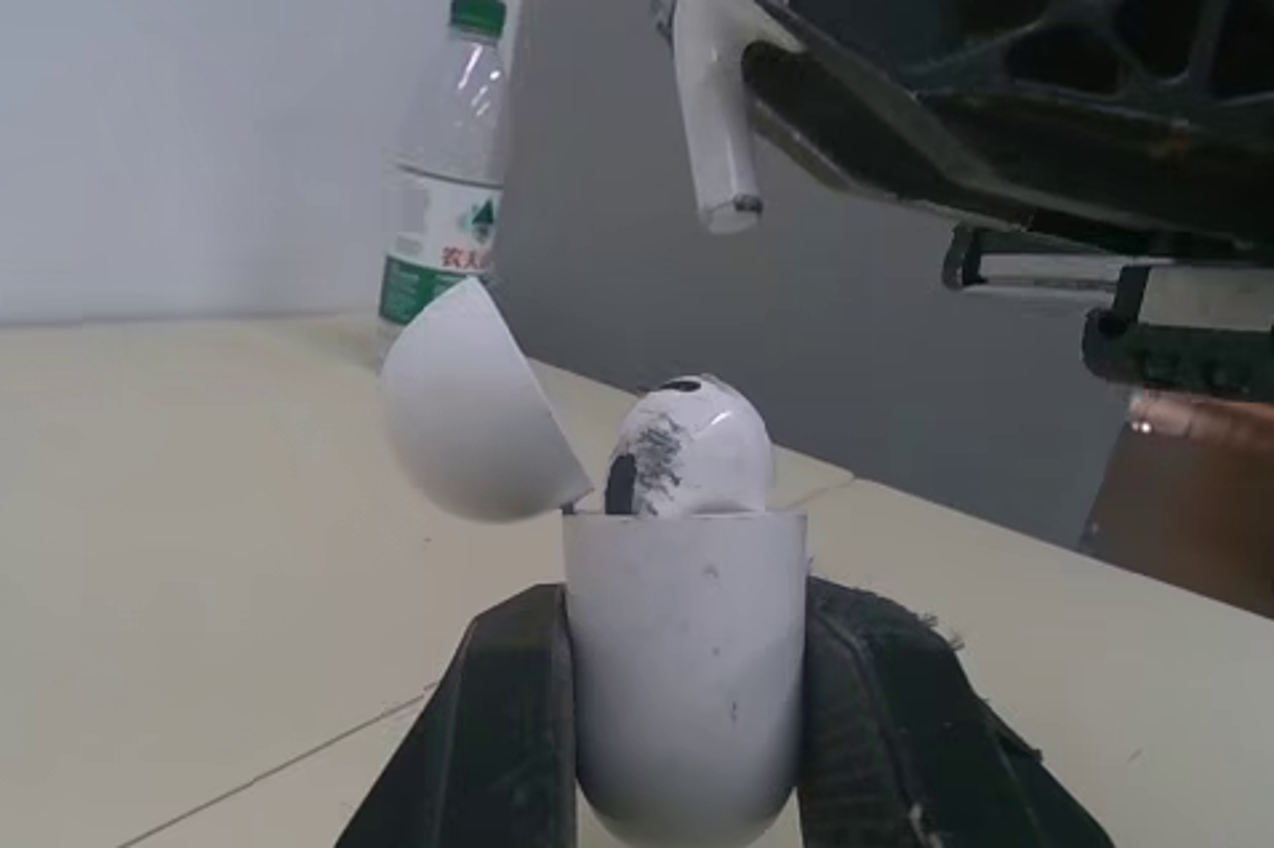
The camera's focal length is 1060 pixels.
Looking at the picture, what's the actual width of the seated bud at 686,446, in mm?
Probably around 12 mm.

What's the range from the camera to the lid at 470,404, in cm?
It's about 9.0 cm away.

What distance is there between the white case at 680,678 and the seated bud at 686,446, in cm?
It comes to 1.8 cm.

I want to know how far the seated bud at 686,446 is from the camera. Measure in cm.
Looks like 8.2 cm.

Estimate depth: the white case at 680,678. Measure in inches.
It's 3.1 in away.

